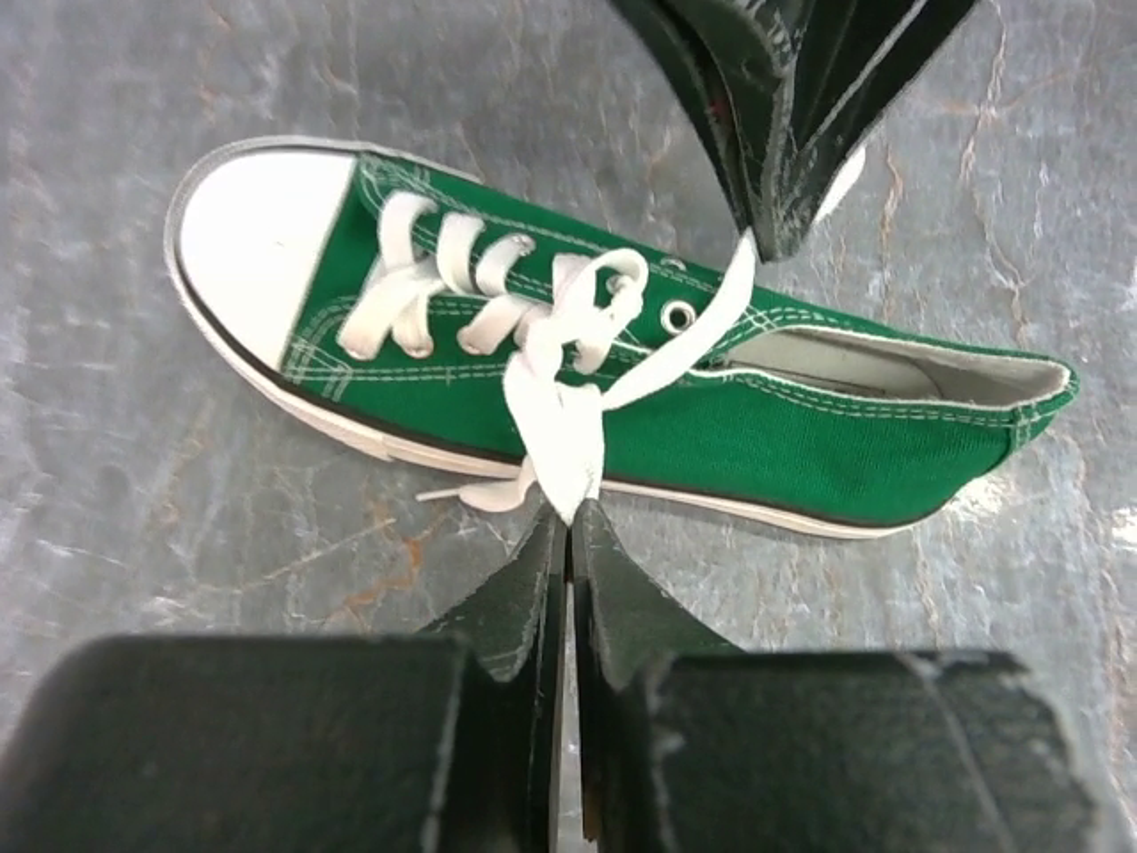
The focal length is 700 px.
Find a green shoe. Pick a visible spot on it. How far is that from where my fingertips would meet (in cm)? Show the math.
Where the fingertips would meet: at (570, 516), depth ≈ 14.9 cm
Green shoe: at (716, 391), depth ≈ 19.6 cm
Ahead = object depth - fingertip depth = 19.6 - 14.9 = 4.7 cm
Right of the fingertips ≈ 4.1 cm
Down from the fingertips ≈ -2.9 cm
Straight-line distance = sqrt(ahead^2 + right^2 + down^2) = sqrt(4.7^2 + 4.1^2 + (-2.9)^2) = 6.9 cm
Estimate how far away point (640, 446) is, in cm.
20.3
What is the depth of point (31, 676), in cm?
22.2
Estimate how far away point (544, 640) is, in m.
0.081
